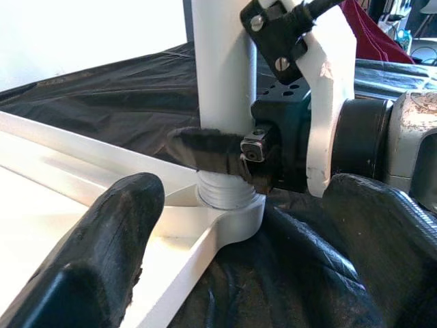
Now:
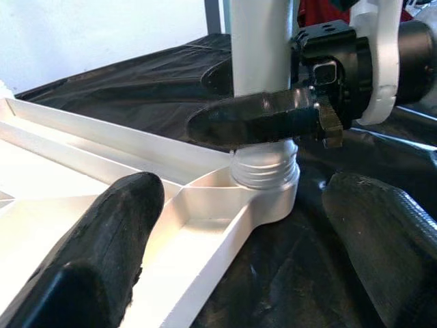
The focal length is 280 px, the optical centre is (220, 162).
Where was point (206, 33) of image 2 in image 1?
[185, 41]
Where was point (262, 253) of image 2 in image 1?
[223, 276]
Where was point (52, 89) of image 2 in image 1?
[19, 93]
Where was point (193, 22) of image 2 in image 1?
[172, 30]
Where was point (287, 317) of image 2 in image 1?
out of view
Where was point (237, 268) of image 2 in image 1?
[197, 292]
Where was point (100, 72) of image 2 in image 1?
[73, 77]
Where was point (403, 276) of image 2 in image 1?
on the gripper
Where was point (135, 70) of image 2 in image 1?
[110, 77]
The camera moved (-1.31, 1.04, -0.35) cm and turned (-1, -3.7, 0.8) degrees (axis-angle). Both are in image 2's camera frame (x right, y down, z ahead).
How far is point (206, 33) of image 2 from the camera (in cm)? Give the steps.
Match in image 1: (185, 41)
Lens distortion: small
With the camera's turn undone = (185, 41) rotated by (1, 3.7, -0.8) degrees = (201, 36)
Disparity in x = 201 - 206 = -5 px, too small to triangulate
Estimated depth: about 88.2 cm
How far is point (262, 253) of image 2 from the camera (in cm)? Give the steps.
Match in image 1: (223, 276)
Lens distortion: small
With the camera's turn undone = (223, 276) rotated by (1, 3.7, -0.8) degrees = (243, 270)
Disparity in x = 243 - 262 = -19 px
Pixels from centre = 243 - 220 = 23 px
Depth = (focal length * move right - pixels from centre * move ahead) / disparity = (280 * (-1.31) - 23 * (-0.35)) / (-19) = (-366.8 - (-8.05)) / (-19) = -358.75 / (-19) = 18.9 cm
